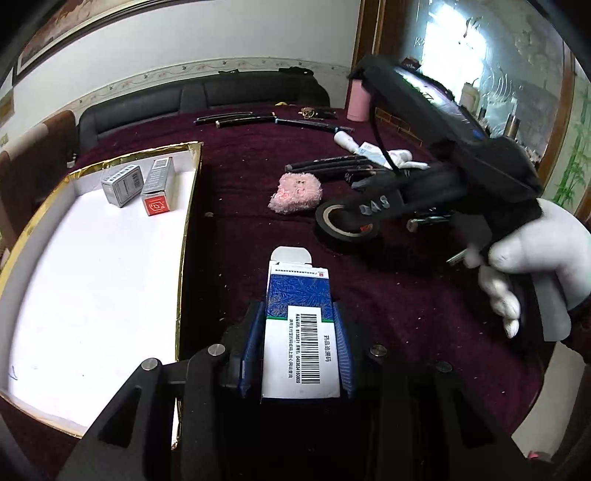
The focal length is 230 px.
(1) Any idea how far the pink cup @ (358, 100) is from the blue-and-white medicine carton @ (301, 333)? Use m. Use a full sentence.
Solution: From the pink cup @ (358, 100) to the blue-and-white medicine carton @ (301, 333) it is 0.66m.
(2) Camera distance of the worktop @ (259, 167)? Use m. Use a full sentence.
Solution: The estimated depth of the worktop @ (259, 167) from the camera is 0.29m.
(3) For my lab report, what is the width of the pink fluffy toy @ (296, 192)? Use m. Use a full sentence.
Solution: The breadth of the pink fluffy toy @ (296, 192) is about 0.04m.
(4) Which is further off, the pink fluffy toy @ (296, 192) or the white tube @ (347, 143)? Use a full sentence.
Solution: Of the pink fluffy toy @ (296, 192) and the white tube @ (347, 143), the more distant from the viewpoint is the white tube.
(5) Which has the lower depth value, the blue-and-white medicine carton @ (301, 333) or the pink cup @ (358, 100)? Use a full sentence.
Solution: When the blue-and-white medicine carton @ (301, 333) and the pink cup @ (358, 100) are compared by distance to the camera, the closer is the blue-and-white medicine carton.
